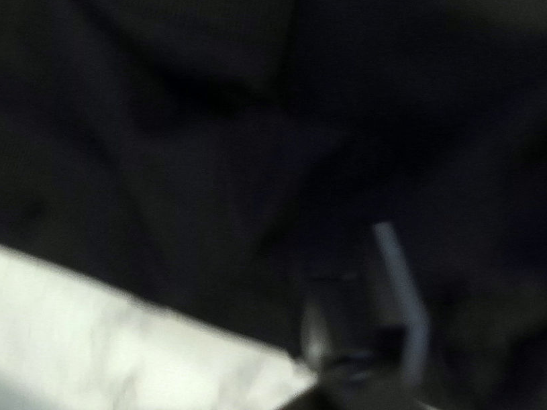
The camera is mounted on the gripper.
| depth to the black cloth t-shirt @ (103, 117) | 20.6 cm |
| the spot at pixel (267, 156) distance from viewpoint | 21.6 cm |
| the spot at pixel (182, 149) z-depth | 20.8 cm |
